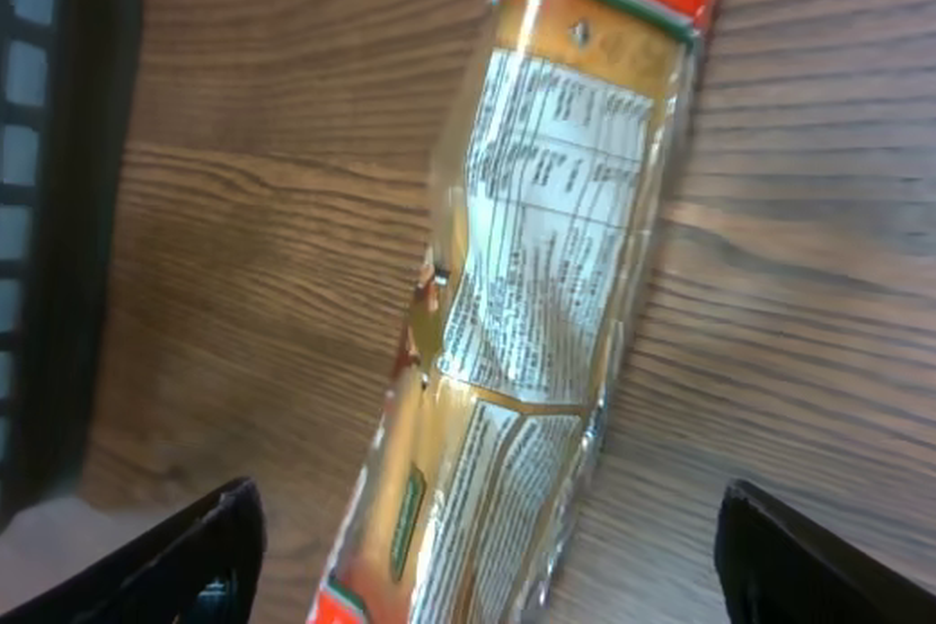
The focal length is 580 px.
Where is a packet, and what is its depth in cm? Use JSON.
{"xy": [529, 337], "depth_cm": 15.0}
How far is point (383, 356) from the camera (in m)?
0.232
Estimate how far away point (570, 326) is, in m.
0.156
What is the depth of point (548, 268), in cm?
14.9
